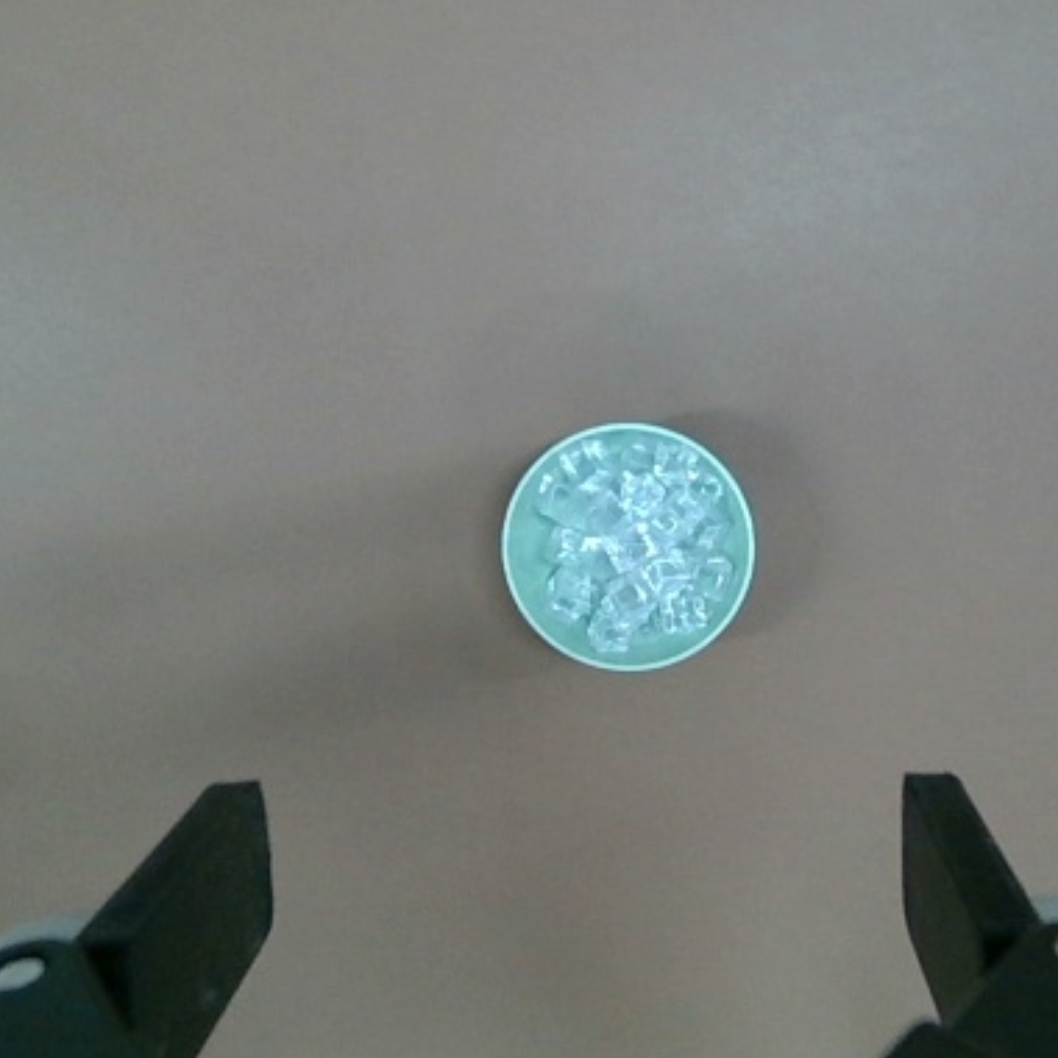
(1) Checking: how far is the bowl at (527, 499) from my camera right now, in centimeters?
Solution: About 57.9 centimeters
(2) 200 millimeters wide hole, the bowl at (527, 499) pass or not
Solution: Yes
